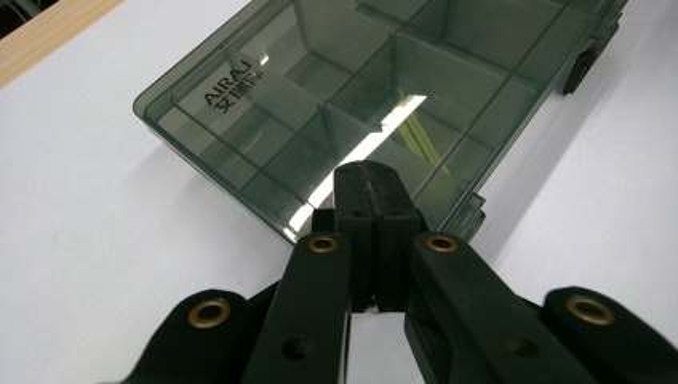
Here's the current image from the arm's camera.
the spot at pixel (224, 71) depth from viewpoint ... 156 mm
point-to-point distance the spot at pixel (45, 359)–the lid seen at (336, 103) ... 169 mm
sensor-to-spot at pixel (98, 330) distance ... 154 mm
